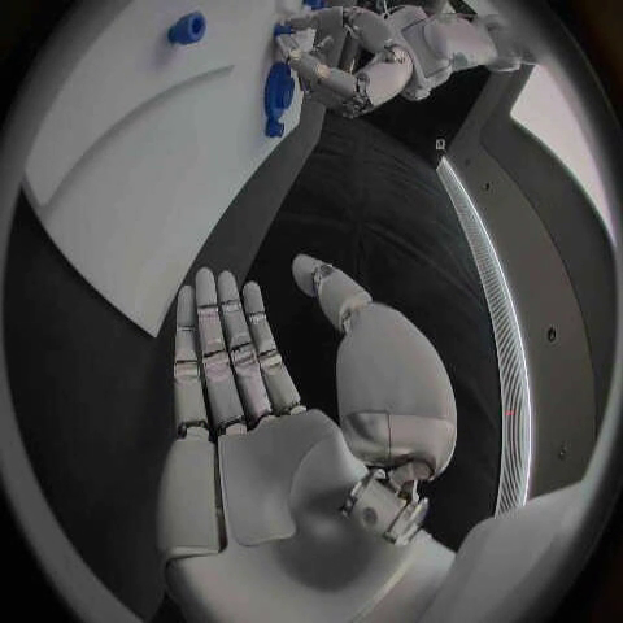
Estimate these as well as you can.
Q1. whats closer to the camera the surface at (175, 240) or the surface at (187, 152)
A1. The surface at (187, 152)

Q2. Which is nearer in depth, the surface at (426, 208) or the surface at (200, 231)?
A2. The surface at (200, 231)

Q3. How much distance separates the camera from the surface at (226, 156)?
A3. ~12.8 centimeters

